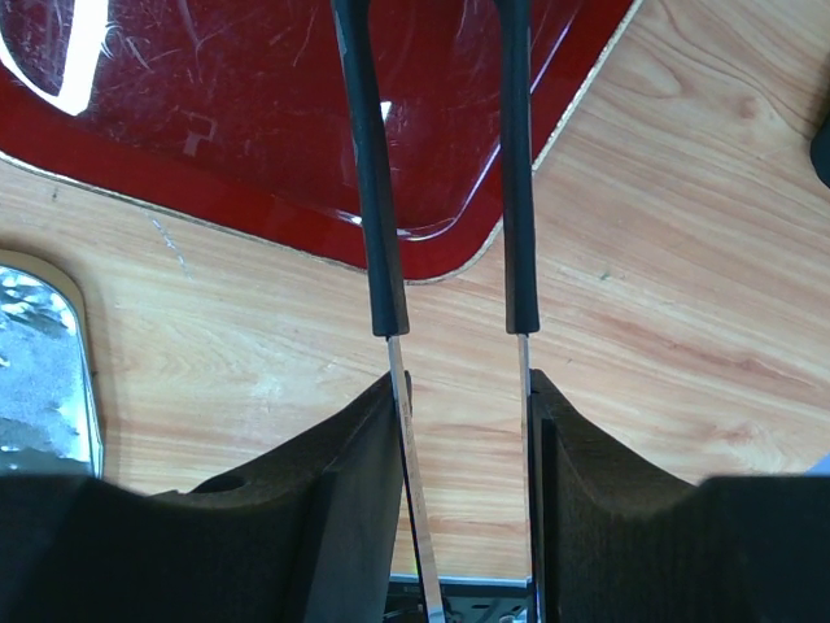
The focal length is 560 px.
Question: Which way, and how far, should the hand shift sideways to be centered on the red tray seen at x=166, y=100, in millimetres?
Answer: 95 millimetres left

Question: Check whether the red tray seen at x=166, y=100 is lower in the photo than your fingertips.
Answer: no

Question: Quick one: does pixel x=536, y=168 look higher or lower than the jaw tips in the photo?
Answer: higher

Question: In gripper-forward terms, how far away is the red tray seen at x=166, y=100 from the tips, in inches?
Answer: 3.1 inches

